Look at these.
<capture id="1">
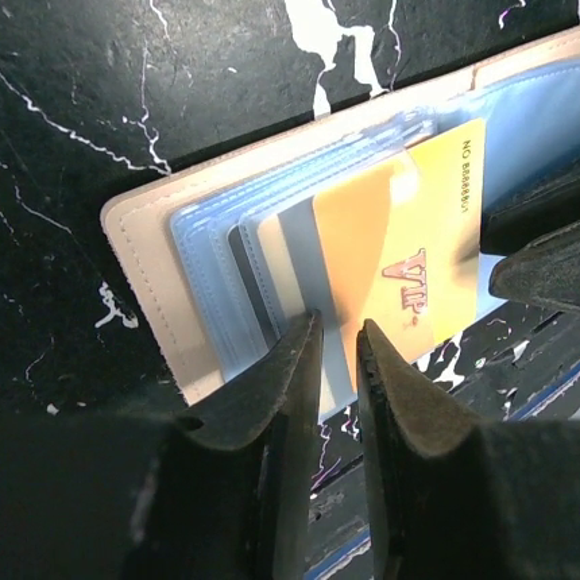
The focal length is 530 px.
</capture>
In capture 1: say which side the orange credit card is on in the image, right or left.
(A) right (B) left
A
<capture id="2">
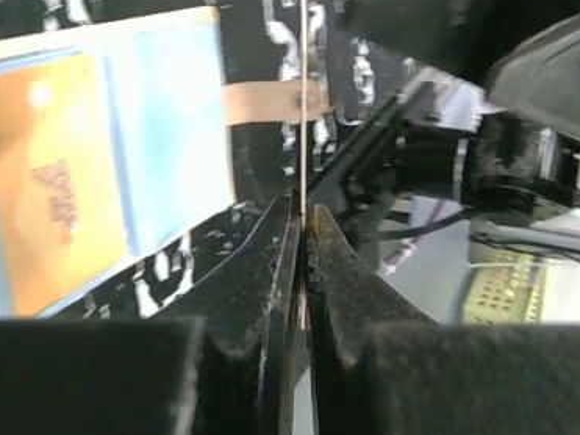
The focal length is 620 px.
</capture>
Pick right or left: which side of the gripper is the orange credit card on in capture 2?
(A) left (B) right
A
